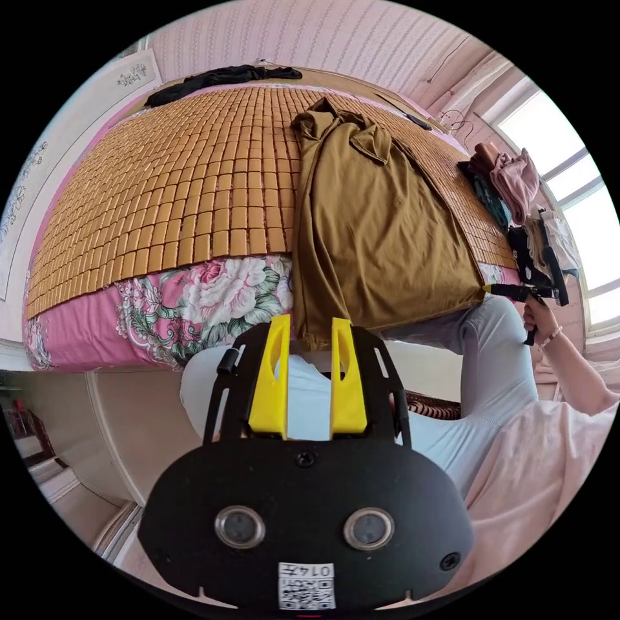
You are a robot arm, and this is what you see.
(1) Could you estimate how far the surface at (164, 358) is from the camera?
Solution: It's 21 centimetres away.
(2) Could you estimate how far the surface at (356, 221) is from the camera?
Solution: It's 26 centimetres away.
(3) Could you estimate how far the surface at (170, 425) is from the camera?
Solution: It's 57 centimetres away.
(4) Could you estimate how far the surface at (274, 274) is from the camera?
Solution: It's 23 centimetres away.
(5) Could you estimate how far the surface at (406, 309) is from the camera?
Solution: It's 28 centimetres away.
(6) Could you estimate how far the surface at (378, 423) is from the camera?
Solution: It's 6 centimetres away.
